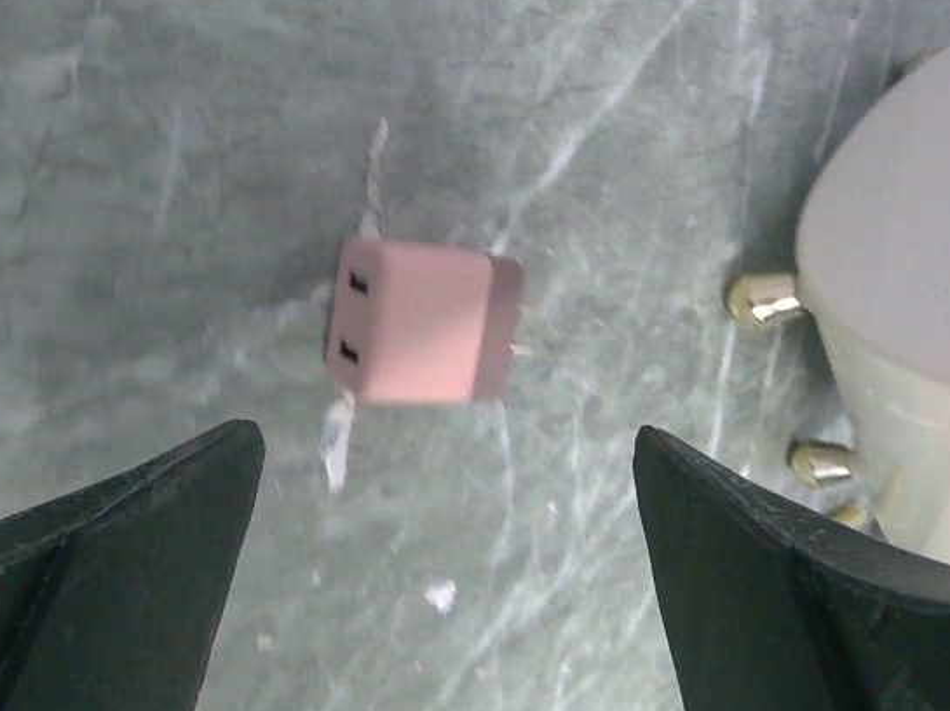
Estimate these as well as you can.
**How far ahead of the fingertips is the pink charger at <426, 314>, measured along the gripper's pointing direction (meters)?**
roughly 0.037 m

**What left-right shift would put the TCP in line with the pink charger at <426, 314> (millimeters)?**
left: 13 mm

